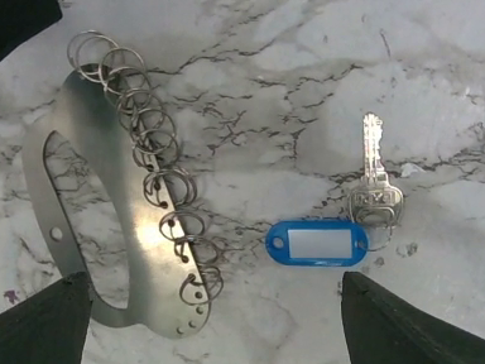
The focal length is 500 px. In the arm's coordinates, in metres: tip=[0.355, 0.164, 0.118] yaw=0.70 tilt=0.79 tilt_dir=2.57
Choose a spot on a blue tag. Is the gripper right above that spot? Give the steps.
Blue tag: pixel (311, 242)
Where the gripper would land: (278, 236)
Gap right in the image: about 0.017 m
Gap up in the image: about -0.002 m
Image right, in the arm's axes = (cos(yaw), sin(yaw)) = (cos(0.70), sin(0.70)) = (0.765, 0.644)
Image up, in the arm's axes = (-sin(yaw), cos(yaw)) = (-0.644, 0.765)
Move = gap right * image right + gap up * image up = 0.017 * (0.765, 0.644) + (-0.002) * (-0.644, 0.765) = (0.014, 0.009) m
Target = tip + move = (0.355, 0.164) + (0.014, 0.009) = (0.369, 0.173) m
Length of the move = sqrt(0.014^2 + 0.009^2) = 0.017 m
Lined up (within 0.02 m)? 0.017 < 0.02, so yes
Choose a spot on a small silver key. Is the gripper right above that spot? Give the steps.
Small silver key: pixel (375, 201)
Where the gripper would land: (278, 236)
Gap right in the image: about 0.045 m
Gap up in the image: about 0.018 m
Image right, in the arm's axes = (cos(yaw), sin(yaw)) = (cos(0.70), sin(0.70)) = (0.765, 0.644)
Image up, in the arm's axes = (-sin(yaw), cos(yaw)) = (-0.644, 0.765)
Move = gap right * image right + gap up * image up = 0.045 * (0.765, 0.644) + 0.018 * (-0.644, 0.765) = (0.023, 0.043) m
Target = tip + move = (0.355, 0.164) + (0.023, 0.043) = (0.378, 0.207) m
Length of the move = sqrt(0.023^2 + 0.043^2) = 0.049 m
Lined up (within 0.02 m)? 0.049 >= 0.02, so no
